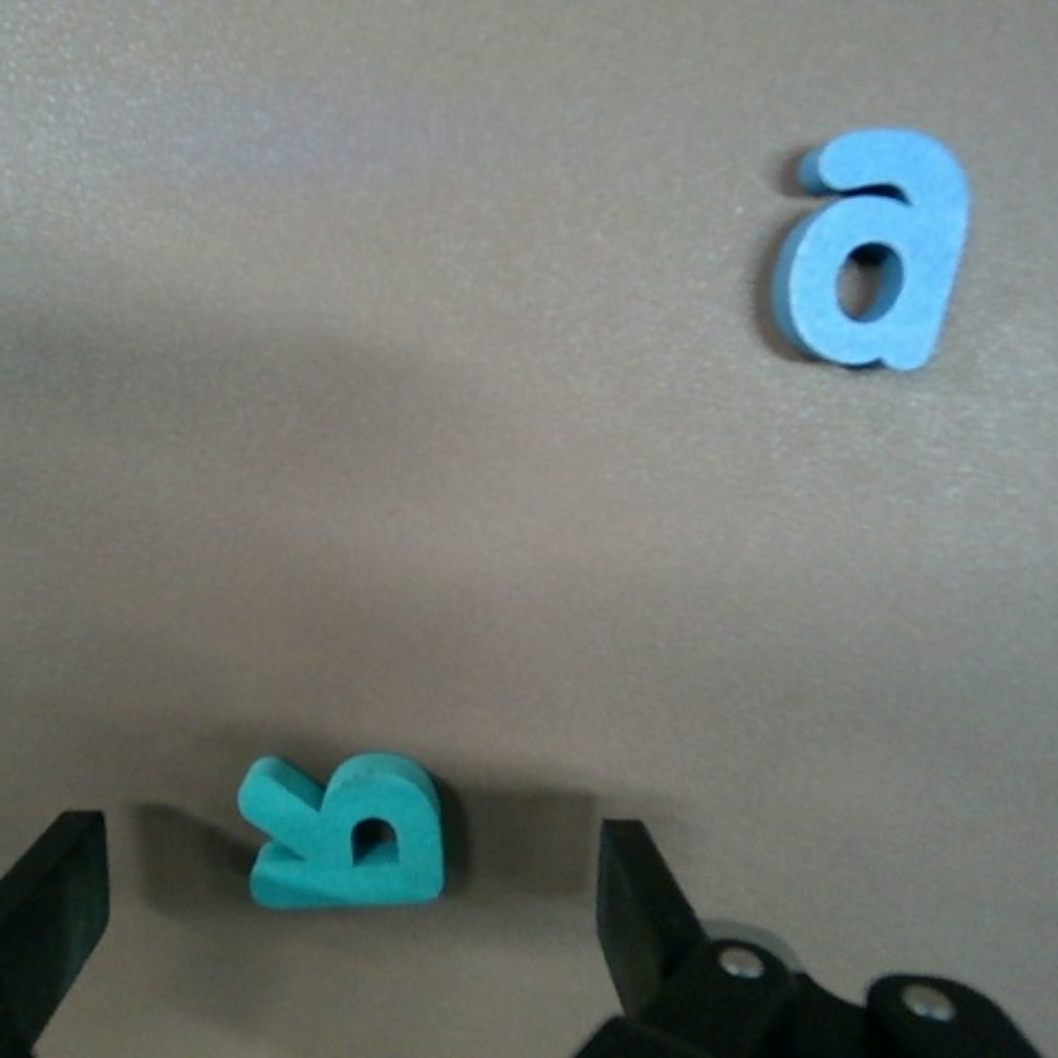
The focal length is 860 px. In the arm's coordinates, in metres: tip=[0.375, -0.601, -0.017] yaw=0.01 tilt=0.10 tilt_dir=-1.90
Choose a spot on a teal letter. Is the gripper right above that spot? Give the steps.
Teal letter: pixel (351, 829)
Spot straight below the gripper: (354, 861)
Offset right in the picture ≈ 0.001 m
Offset up in the picture ≈ 0.017 m
Picture right, in the arm's axes = (cos(yaw), sin(yaw)) = (cos(0.01), sin(0.01)) = (1.000, 0.010)
Picture up, in the arm's axes = (-sin(yaw), cos(yaw)) = (-0.010, 1.000)
Move = offset right × picture right + offset up × picture up = 0.001 × (1.000, 0.010) + 0.017 × (-0.010, 1.000) = (0.001, 0.017) m
Target = tip + move = (0.375, -0.601) + (0.001, 0.017) = (0.376, -0.584) m
Length of the move = √(0.001² + 0.017²) = 0.017 m
Lined up (within 0.02 m)? 0.017 < 0.02, so yes
